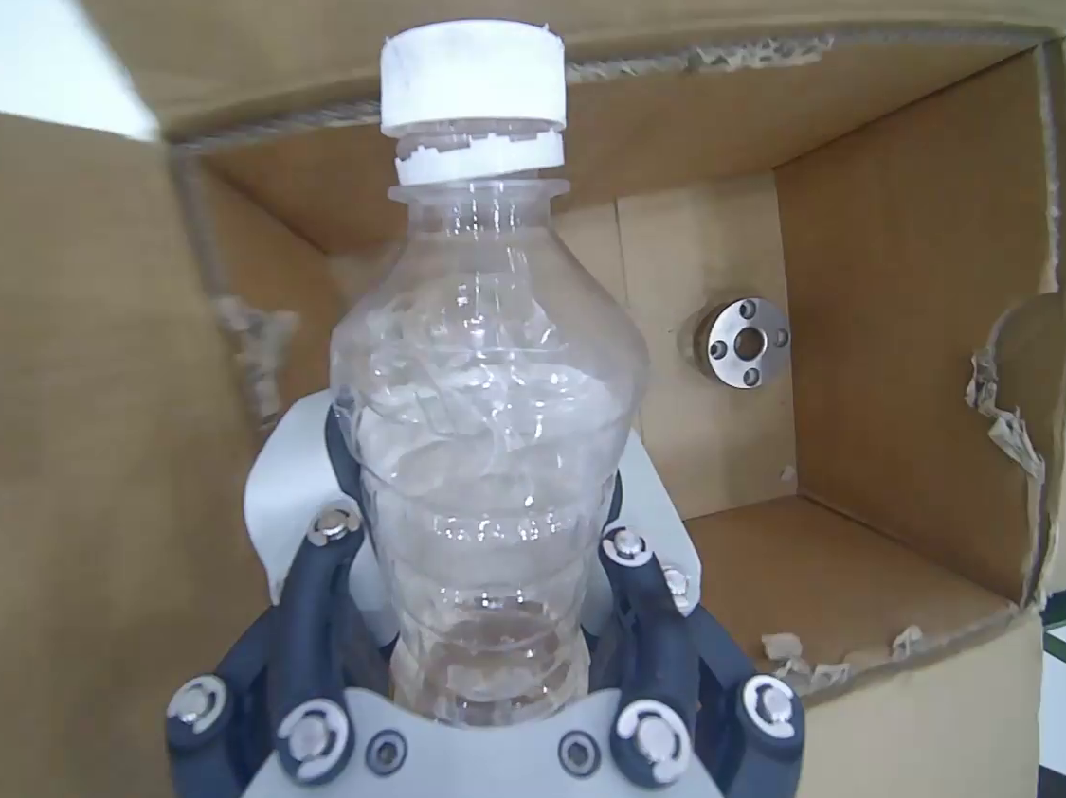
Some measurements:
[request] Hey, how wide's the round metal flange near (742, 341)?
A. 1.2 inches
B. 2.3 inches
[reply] B
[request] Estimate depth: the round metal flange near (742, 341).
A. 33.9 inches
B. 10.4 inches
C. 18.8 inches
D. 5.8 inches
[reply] B
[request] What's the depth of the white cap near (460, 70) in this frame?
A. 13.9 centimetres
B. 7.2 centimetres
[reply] B
